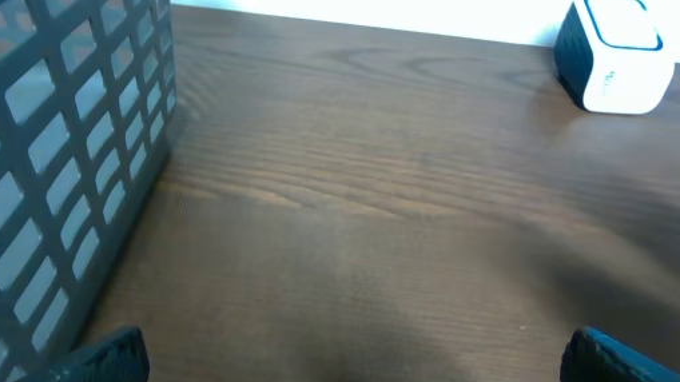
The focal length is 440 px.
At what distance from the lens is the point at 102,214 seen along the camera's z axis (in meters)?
0.234

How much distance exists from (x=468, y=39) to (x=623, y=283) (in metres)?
0.379

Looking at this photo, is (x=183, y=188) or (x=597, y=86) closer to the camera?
(x=183, y=188)

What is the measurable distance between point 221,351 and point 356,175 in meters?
0.168

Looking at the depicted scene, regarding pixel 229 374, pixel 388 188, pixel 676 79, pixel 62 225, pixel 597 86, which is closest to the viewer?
pixel 62 225

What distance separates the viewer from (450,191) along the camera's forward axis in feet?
1.114

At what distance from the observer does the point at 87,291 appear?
0.223 m

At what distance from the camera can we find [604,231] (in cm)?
32.2

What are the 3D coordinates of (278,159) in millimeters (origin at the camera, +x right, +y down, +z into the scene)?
(-49, -25, 349)

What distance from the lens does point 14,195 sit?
0.181m

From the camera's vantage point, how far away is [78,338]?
22.5 cm

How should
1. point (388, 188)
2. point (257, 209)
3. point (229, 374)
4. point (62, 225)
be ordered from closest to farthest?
point (62, 225) → point (229, 374) → point (257, 209) → point (388, 188)

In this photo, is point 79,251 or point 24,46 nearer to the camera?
point 24,46

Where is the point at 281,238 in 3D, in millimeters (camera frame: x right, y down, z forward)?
(-39, 32, 290)

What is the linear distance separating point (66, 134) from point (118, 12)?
0.080 metres

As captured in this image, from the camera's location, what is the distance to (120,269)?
0.857 feet

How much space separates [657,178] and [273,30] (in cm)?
43.4

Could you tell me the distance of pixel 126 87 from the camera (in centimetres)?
25.6

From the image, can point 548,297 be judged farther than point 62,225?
Yes

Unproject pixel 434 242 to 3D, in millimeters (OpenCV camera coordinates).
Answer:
(66, 36, 299)

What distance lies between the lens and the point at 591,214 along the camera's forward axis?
334mm

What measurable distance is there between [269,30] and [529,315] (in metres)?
0.427

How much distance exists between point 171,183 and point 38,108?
0.153 metres
